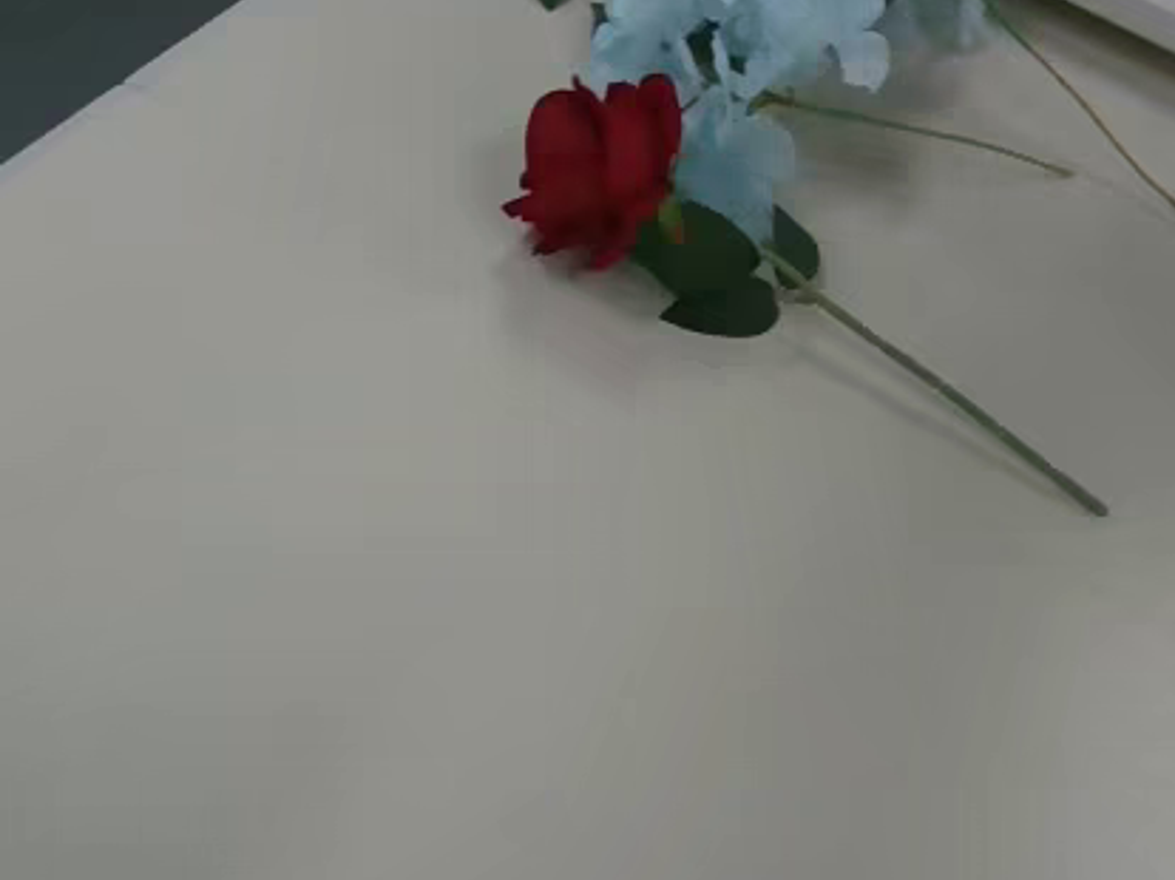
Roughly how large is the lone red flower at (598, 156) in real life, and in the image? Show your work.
Physical size: about 7.5 cm
Edges: (570, 254), (619, 85)
Size in the image = sqrt((619 - 570)^2 + (254 - 85)^2) = 176 px
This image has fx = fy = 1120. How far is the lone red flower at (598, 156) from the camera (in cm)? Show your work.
Depth = focal length * physical size / size in the image = 1120 * 7.5 / 176 = 47.7 cm
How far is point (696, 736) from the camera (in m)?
0.417
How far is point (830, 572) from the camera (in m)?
0.467
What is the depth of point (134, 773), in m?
0.367
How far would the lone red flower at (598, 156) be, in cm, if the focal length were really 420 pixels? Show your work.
Depth = focal length * physical size / size in the image = 420 * 7.5 / 176 = 17.9 cm
